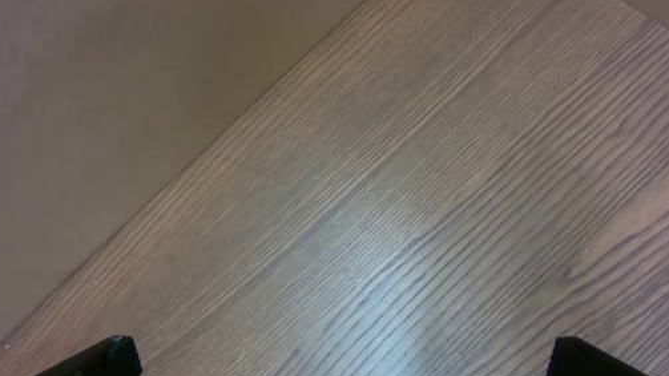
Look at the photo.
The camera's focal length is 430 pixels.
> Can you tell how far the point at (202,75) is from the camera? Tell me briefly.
0.445 m, roughly.
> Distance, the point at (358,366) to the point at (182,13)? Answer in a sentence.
It's about 0.364 m.
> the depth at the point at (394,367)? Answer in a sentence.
The camera is 0.412 m from the point at (394,367).
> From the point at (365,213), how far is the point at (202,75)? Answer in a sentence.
The distance is about 0.220 m.
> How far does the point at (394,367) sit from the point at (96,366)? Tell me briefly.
Straight line: 0.375 m.
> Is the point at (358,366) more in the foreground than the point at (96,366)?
No.
